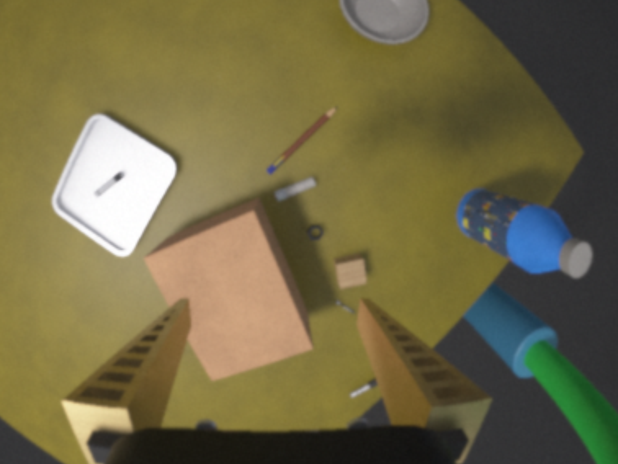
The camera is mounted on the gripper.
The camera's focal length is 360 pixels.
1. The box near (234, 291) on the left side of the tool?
Yes
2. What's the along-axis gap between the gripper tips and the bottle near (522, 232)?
11.2cm
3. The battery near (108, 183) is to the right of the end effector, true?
No
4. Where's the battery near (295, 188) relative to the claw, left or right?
Right
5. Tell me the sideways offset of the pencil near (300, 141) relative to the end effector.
3.1cm to the right
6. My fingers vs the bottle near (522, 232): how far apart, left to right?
22.1cm to the right
